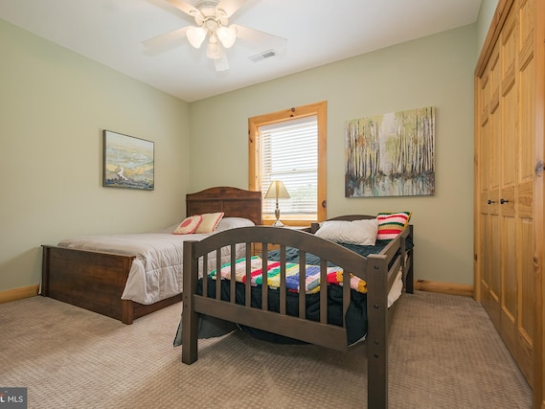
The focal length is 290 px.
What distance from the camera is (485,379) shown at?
1542mm

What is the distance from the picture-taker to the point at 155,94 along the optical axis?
4072mm

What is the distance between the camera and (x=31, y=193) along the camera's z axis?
281 centimetres

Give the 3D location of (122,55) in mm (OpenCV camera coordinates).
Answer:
(-1658, -1645, 3206)

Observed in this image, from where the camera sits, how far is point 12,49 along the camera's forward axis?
8.84ft

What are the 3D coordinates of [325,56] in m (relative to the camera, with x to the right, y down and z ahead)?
(0.59, -1.66, 3.30)

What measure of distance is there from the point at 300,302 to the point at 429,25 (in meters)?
2.90

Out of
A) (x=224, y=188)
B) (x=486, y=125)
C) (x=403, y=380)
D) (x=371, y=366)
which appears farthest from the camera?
(x=224, y=188)

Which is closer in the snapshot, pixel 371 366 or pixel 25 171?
pixel 371 366

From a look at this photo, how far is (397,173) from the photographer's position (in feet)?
10.1

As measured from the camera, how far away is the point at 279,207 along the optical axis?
387 centimetres

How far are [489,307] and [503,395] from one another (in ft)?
3.42

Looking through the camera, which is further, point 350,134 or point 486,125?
point 350,134

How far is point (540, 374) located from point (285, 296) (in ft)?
3.68

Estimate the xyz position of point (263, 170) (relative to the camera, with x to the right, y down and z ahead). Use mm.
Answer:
(-121, -473, 4030)

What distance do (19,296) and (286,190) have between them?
2.97 meters

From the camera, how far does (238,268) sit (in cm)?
170

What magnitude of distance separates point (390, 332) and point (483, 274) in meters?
1.16

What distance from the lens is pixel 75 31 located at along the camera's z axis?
2.79m

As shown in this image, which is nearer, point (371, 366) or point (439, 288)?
point (371, 366)

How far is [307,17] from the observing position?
2651 mm

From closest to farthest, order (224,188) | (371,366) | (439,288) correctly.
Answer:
(371,366)
(439,288)
(224,188)

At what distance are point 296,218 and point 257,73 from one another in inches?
74.4
